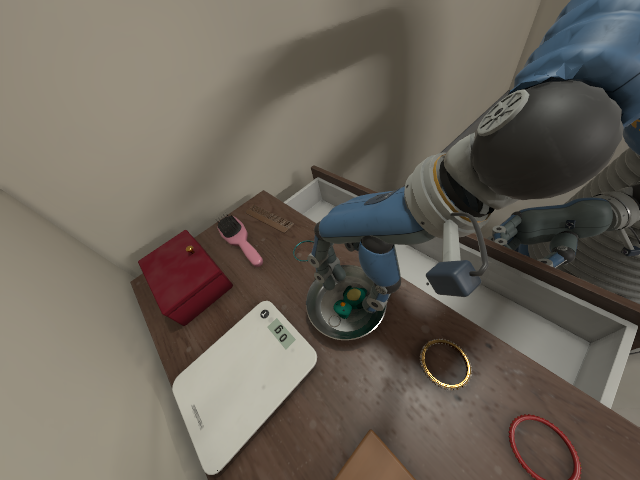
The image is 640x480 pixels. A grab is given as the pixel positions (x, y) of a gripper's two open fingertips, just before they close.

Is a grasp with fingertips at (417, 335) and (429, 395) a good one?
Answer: No

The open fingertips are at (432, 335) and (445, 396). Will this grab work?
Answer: Yes

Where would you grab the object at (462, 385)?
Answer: [[419, 341], [473, 389]]

